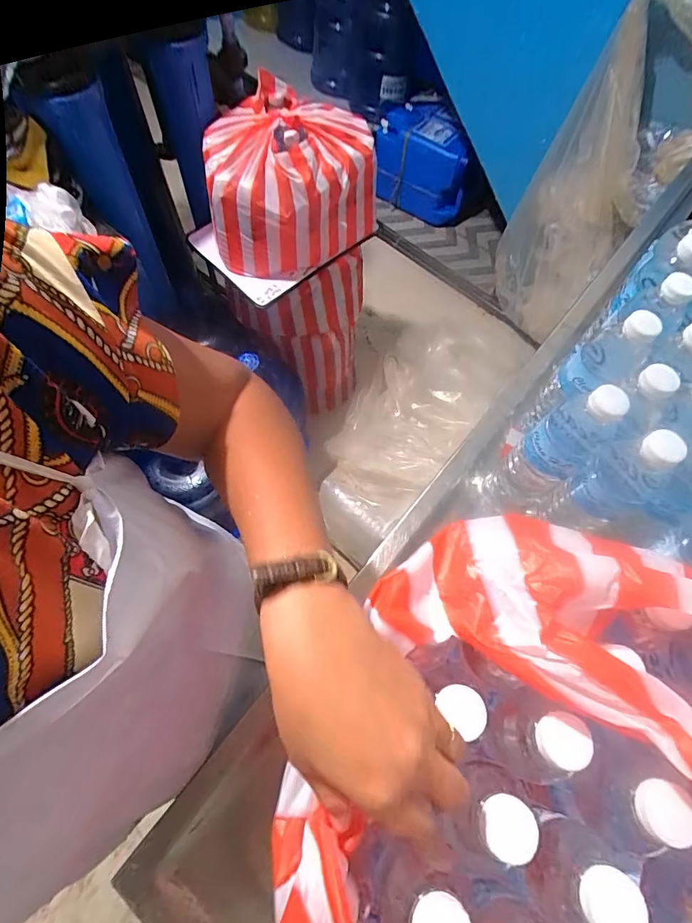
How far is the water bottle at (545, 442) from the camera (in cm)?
48.6
